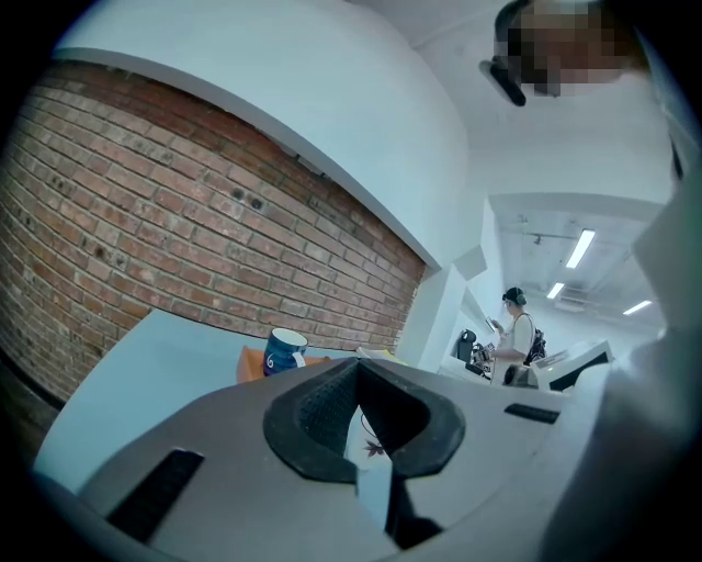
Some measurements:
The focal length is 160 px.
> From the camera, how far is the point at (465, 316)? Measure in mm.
Somewhere near 2000mm.
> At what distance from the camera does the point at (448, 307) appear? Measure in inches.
About 41.1in from the camera.
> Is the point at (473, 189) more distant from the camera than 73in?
No.
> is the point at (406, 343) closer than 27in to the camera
No.
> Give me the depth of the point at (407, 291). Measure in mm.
It's about 1041mm away.
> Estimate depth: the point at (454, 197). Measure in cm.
The camera is 102.4cm from the point at (454, 197).
